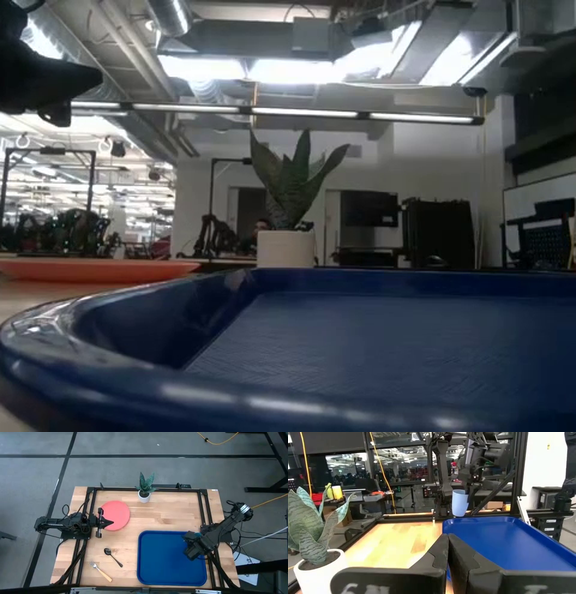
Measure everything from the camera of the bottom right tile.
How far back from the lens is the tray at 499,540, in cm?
54.5 centimeters

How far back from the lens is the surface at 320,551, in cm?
32.0 centimeters

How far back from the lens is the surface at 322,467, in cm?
307.4 centimeters

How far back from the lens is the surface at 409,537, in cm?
61.5 centimeters

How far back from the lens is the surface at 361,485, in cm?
219.3 centimeters

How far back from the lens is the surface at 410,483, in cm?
345.2 centimeters

